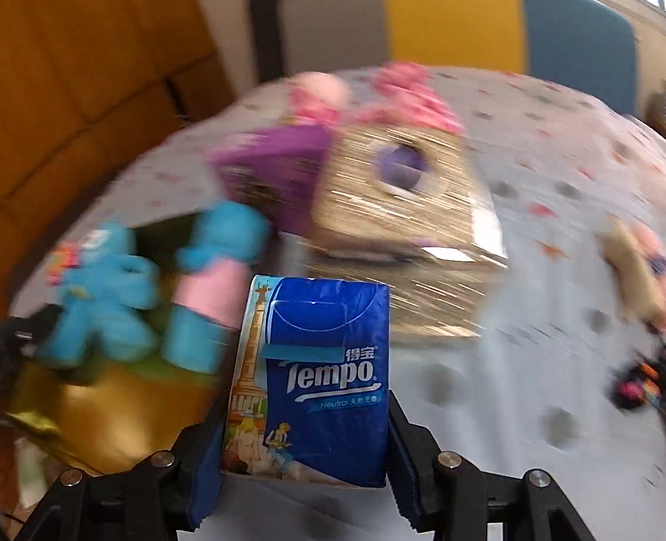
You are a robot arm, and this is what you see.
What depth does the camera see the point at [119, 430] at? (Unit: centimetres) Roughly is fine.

Close to 21 centimetres.

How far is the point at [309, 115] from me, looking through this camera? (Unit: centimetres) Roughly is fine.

I'd say 35 centimetres.

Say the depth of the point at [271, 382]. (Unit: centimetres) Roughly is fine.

I'd say 9 centimetres.

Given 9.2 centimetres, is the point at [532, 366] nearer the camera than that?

No

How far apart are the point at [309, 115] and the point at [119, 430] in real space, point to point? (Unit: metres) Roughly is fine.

Roughly 0.39 metres in a straight line.

